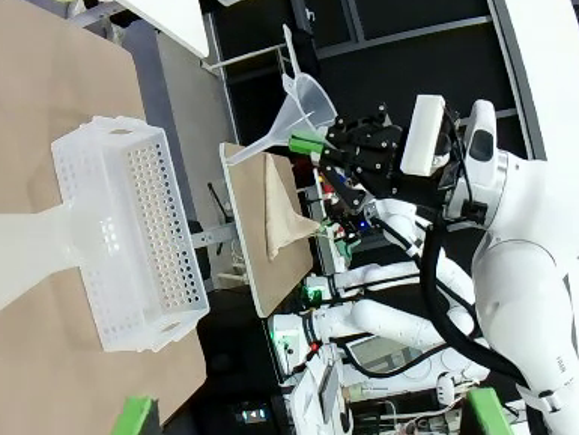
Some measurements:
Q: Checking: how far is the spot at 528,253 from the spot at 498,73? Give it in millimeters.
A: about 4319 millimeters
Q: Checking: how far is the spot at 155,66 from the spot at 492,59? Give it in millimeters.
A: about 2793 millimeters
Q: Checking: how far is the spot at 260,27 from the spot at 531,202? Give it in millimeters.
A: about 4575 millimeters
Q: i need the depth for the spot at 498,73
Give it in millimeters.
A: about 4345 millimeters
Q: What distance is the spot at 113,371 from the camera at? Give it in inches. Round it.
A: about 25 inches
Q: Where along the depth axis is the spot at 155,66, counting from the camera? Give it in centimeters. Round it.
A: about 343 centimeters
